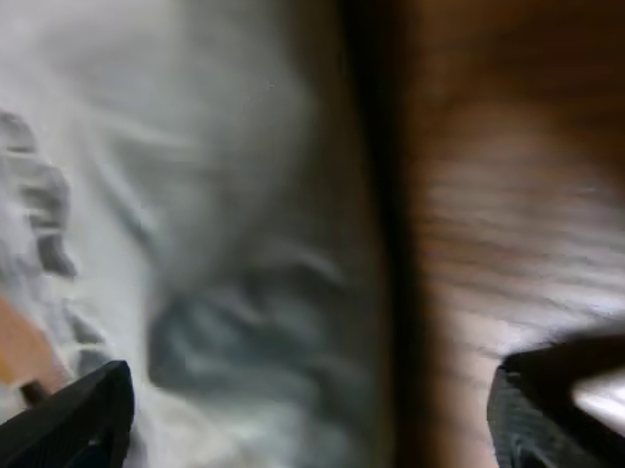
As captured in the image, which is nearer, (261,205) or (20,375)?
(261,205)

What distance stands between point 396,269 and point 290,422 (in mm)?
46

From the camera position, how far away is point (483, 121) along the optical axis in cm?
8.0

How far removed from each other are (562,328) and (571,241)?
17mm

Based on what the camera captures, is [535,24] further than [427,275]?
No

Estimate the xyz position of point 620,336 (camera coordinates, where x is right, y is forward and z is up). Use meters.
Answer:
(0.051, 0.074, -0.017)

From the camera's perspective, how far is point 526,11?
70 millimetres

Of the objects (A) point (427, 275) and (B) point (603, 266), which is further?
(A) point (427, 275)

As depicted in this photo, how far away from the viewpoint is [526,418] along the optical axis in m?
0.08

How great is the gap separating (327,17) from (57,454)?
8.5 centimetres

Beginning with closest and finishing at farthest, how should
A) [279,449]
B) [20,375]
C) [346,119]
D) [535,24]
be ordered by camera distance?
[535,24] < [346,119] < [279,449] < [20,375]

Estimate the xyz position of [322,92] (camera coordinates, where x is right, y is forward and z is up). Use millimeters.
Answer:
(2, 87, 27)

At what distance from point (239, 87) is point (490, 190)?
0.05 meters

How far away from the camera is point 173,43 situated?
0.09 meters

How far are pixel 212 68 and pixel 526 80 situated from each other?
5.8 cm

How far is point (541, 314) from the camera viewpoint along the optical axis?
0.08m

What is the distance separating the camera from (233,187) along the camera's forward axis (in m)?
0.10

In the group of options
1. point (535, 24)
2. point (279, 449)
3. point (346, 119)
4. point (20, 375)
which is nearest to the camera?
point (535, 24)

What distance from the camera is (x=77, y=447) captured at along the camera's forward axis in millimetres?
70

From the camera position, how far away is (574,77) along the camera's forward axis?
0.07m

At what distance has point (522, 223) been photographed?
8.0 cm

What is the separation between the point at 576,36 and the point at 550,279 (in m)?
0.04

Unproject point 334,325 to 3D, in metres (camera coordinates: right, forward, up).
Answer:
(0.005, 0.102, -0.021)
